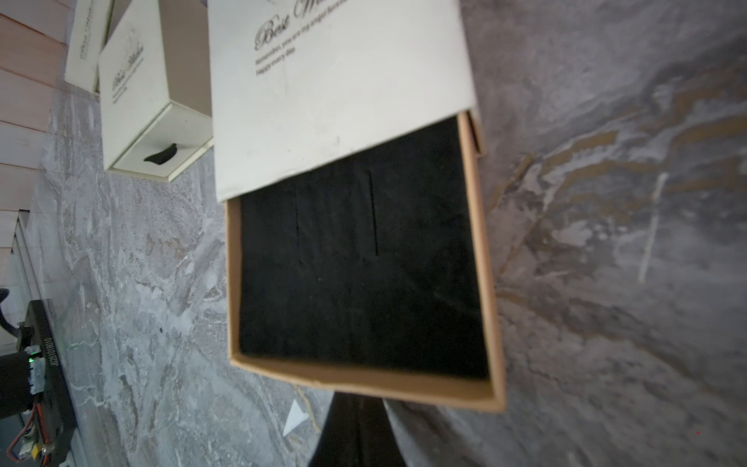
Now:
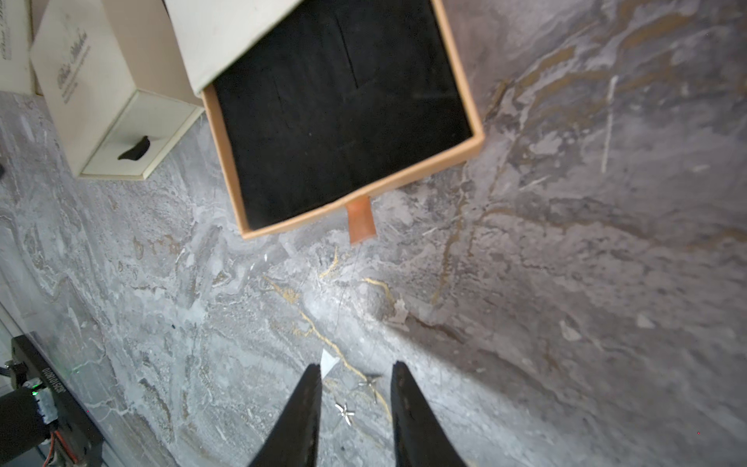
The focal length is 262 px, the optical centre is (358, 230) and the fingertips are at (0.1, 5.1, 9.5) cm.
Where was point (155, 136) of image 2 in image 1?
[184, 144]
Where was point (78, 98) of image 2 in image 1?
[124, 101]
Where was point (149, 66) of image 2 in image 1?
[188, 83]
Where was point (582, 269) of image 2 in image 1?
[603, 394]
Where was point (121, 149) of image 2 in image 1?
[149, 152]
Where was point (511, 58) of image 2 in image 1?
[541, 132]
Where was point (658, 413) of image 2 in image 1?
out of view
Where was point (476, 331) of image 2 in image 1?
[463, 433]
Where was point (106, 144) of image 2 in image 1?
[136, 145]
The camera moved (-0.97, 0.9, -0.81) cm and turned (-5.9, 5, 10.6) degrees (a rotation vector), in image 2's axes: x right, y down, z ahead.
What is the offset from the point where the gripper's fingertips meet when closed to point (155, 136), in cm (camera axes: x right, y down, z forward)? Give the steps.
Match in image 1: (184, 144)
Lens distortion: small
Corrected for the turn = (184, 144) rotated by (5.9, -5, -10.6) degrees = (125, 146)
Shift in x = 125 - 155 = -30 px
Pixels from centre = 125 - 358 = -233 px
Depth = (focal length × move right - pixels from centre × move ahead) / shift = (262 × (-0.97) - (-233) × (-0.81)) / (-30) = (-254.14 - 188.73) / (-30) = -442.87 / (-30) = 14.8 cm
Right of the camera ≈ -11.5 cm
Down from the camera ≈ -5.0 cm
Offset = (right, down, depth) - fingertips = (-11.5, -5.0, 14.8) - (0.1, 5.1, 9.5) = (-11.6, -10.1, 5.3) cm
Between the fingers? no
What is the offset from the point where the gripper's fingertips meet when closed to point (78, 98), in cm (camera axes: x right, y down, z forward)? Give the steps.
Match in image 1: (124, 101)
Lens distortion: small, but non-square pixels can throw off triangulation
Depth by eye ≈ 13.8 cm
Right of the camera ≈ -14.9 cm
Down from the camera ≈ -6.5 cm
Offset = (right, down, depth) - fingertips = (-14.9, -6.5, 13.8) - (0.1, 5.1, 9.5) = (-15.0, -11.6, 4.3) cm
Between the fingers? no
